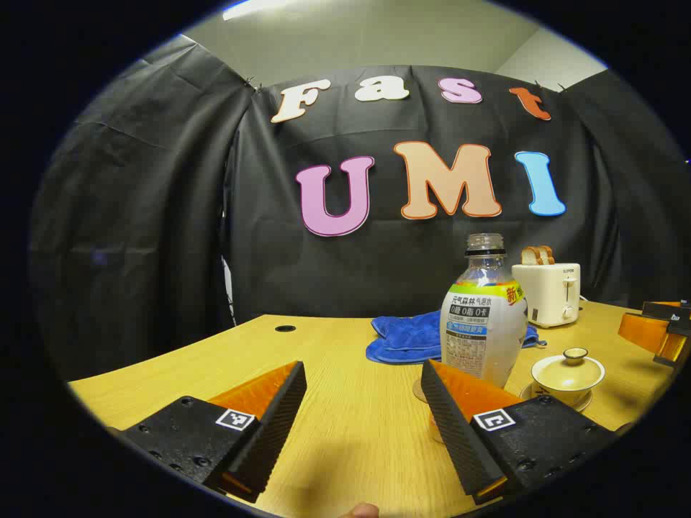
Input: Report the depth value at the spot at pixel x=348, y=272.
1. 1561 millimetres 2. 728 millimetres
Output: 2
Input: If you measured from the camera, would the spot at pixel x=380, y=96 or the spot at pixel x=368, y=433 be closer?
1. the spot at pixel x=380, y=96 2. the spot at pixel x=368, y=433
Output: 2
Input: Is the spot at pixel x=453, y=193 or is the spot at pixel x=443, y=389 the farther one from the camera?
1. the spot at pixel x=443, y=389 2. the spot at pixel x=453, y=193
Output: 2
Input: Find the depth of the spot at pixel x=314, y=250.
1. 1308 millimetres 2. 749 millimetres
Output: 2
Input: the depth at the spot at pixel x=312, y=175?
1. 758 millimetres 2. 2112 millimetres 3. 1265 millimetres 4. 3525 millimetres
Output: 1
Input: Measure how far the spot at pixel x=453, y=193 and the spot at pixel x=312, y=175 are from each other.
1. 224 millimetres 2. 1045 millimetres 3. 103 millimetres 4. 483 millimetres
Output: 4
